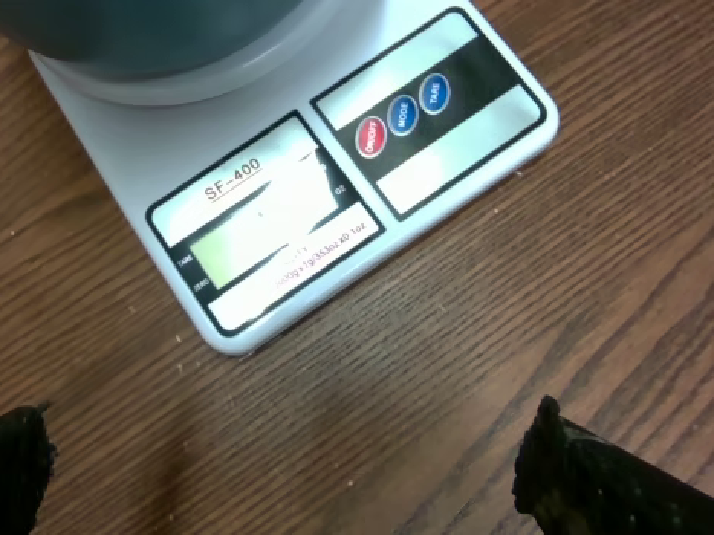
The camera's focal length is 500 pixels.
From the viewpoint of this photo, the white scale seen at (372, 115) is 18.1 centimetres away.
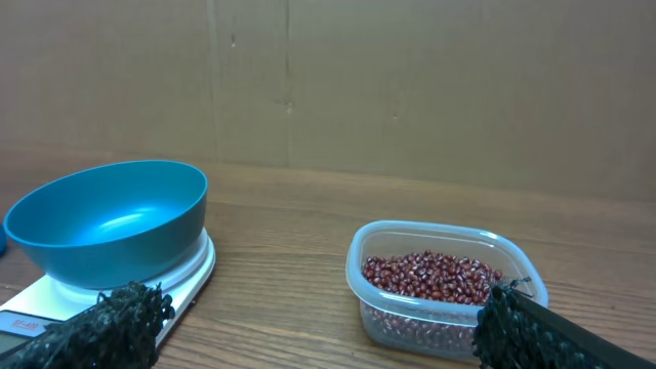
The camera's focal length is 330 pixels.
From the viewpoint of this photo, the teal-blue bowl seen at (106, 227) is 36.8 centimetres away.
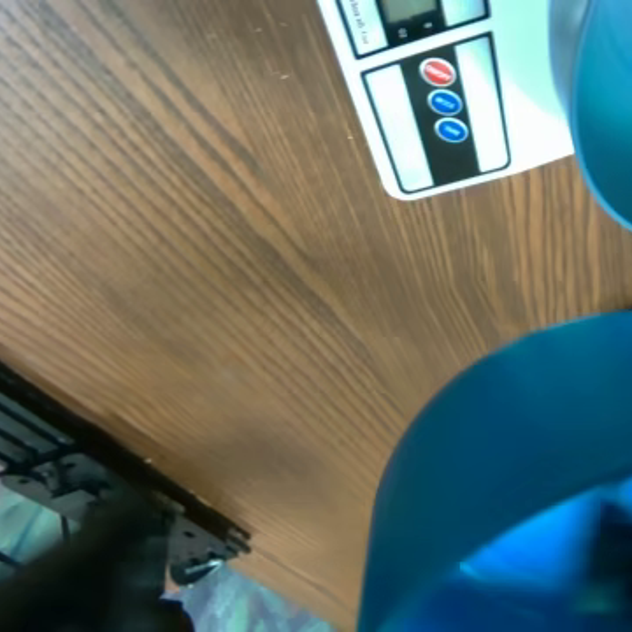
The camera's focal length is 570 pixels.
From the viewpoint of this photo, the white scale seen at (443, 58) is 23.5 centimetres away.
